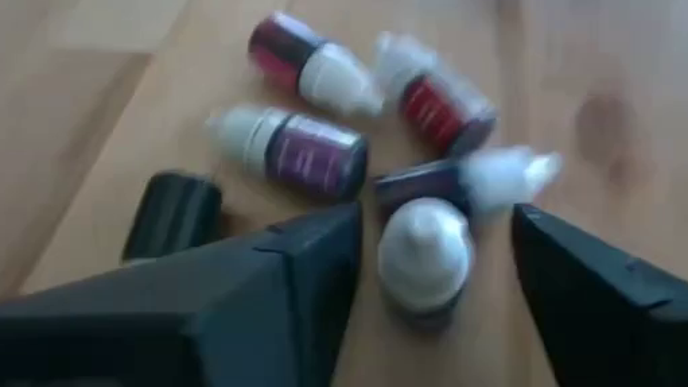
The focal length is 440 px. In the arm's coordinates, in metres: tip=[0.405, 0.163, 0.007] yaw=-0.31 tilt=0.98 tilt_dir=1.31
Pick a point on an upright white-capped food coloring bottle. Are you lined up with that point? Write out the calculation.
Upright white-capped food coloring bottle: at (424, 255)
Going straight down, the gripper lands at: (442, 221)
Error right in the image ≈ -0.004 m
Error up in the image ≈ -0.018 m
Image right, in the arm's axes = (cos(yaw), sin(yaw)) = (cos(-0.31), sin(-0.31)) = (0.952, -0.305)
Image up, in the arm's axes = (-sin(yaw), cos(yaw)) = (0.305, 0.952)
Move = error right · image right + error up · image up = -0.004 · (0.952, -0.305) + (-0.018) · (0.305, 0.952) = (-0.009, -0.016) m
Target = tip + move = (0.405, 0.163) + (-0.009, -0.016) = (0.396, 0.147) m
Length of the move = √((-0.009)² + (-0.016)²) = 0.018 m
Lined up (within 0.02 m)? 0.018 < 0.02, so yes
